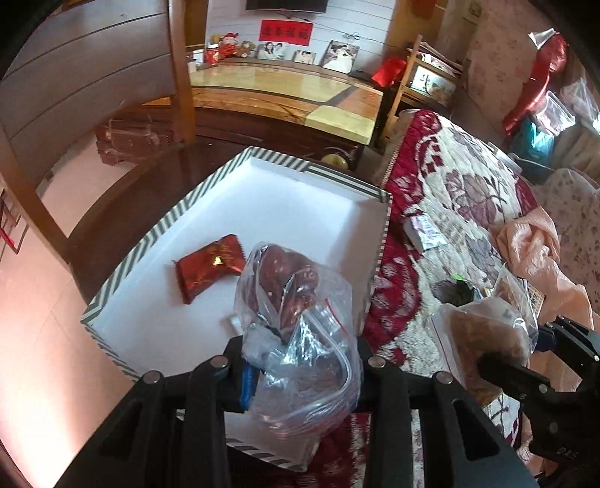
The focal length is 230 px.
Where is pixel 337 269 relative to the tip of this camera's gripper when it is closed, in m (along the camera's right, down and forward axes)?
(0.044, -0.023, 0.114)

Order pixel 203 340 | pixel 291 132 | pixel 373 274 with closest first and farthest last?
pixel 203 340 < pixel 373 274 < pixel 291 132

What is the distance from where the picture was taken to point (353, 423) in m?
0.169

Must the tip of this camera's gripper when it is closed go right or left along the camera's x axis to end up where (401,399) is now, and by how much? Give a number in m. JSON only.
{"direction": "right", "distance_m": 0.033}

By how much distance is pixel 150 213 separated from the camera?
0.264m

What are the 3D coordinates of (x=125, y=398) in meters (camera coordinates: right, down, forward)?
(-0.057, 0.047, 0.050)

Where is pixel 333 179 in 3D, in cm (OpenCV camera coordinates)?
(5.2, -11.1, 30.6)

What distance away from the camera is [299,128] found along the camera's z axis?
0.527 metres

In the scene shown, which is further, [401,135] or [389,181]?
[401,135]

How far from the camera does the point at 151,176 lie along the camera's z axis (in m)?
0.307

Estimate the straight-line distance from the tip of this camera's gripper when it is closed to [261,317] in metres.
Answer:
0.050

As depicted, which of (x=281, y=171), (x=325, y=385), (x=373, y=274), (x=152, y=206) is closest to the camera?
(x=325, y=385)

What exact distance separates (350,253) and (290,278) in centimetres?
17.7

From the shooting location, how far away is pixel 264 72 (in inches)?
32.98

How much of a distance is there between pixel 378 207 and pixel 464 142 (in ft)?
1.430

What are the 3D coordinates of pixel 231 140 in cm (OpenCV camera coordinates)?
(-20.2, -36.7, 62.5)

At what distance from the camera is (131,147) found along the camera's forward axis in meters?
0.781

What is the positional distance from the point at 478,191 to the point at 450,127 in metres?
0.227

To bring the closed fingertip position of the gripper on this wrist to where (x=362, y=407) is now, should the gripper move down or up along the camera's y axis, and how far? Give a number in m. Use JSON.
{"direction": "down", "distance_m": 0.019}

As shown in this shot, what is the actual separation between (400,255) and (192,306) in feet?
0.873

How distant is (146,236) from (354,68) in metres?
1.945

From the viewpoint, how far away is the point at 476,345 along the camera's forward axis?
0.092 metres

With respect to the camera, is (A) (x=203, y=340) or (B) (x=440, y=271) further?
(B) (x=440, y=271)

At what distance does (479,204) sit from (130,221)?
0.679 metres

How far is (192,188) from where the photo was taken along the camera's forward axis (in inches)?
11.87

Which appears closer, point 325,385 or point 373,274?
point 325,385

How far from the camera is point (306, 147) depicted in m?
0.573
